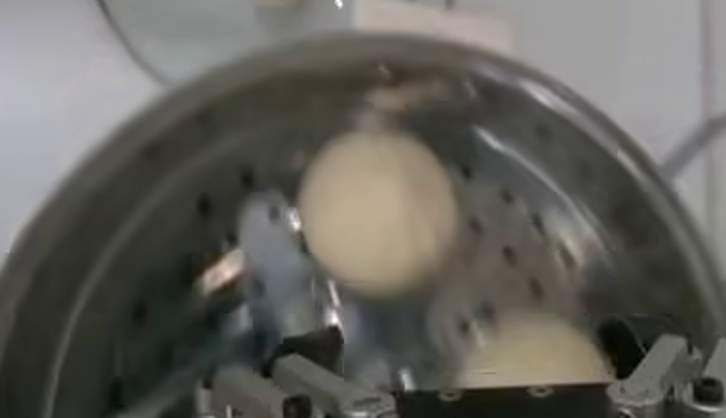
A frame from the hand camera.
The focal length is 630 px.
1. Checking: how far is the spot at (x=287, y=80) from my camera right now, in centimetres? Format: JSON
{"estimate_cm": 26.4}
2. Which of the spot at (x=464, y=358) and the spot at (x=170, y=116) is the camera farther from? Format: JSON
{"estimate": "spot at (x=464, y=358)"}
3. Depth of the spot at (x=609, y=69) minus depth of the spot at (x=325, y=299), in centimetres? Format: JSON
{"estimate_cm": 21.8}
